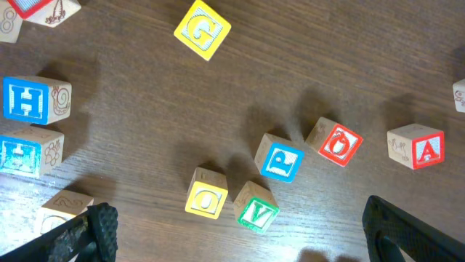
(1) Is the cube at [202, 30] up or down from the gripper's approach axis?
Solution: up
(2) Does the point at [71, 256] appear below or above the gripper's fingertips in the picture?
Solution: below
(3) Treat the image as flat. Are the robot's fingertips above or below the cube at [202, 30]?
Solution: below
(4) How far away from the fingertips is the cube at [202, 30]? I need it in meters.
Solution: approx 0.130 metres
